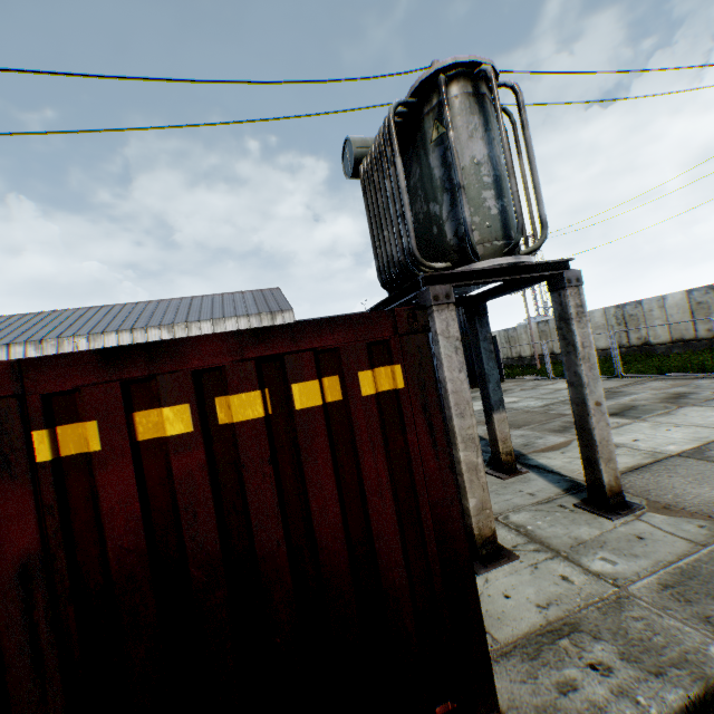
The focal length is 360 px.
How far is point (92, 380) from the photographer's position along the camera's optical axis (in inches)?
76.0

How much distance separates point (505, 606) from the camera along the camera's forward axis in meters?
3.62

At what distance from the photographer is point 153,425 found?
202 cm

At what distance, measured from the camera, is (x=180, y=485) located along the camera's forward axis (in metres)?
2.02

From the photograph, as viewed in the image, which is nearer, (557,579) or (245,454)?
(245,454)

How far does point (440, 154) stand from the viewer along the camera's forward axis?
5.10 m

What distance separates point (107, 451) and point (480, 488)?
398 cm

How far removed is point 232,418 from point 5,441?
1.08m

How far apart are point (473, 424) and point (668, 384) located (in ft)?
42.7

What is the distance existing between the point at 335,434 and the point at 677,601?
146 inches

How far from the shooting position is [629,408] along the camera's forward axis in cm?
1050

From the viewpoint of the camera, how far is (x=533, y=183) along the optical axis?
4992 mm

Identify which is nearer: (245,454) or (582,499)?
(245,454)

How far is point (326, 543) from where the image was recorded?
7.29 ft

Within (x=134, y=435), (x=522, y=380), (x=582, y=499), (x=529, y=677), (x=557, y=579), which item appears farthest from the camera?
(x=522, y=380)

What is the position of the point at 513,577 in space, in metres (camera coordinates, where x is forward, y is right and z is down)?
(4.04, 1.77, 2.49)

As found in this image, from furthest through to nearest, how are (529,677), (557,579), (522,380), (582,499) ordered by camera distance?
(522,380), (582,499), (557,579), (529,677)

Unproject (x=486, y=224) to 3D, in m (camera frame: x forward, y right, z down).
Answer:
(4.88, 1.78, -1.81)

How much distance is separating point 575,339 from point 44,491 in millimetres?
5780

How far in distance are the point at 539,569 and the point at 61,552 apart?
4.49m

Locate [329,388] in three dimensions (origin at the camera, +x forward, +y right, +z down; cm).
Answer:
(233, -18, 21)

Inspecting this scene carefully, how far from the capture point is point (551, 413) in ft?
38.4

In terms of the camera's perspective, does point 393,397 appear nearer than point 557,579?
Yes
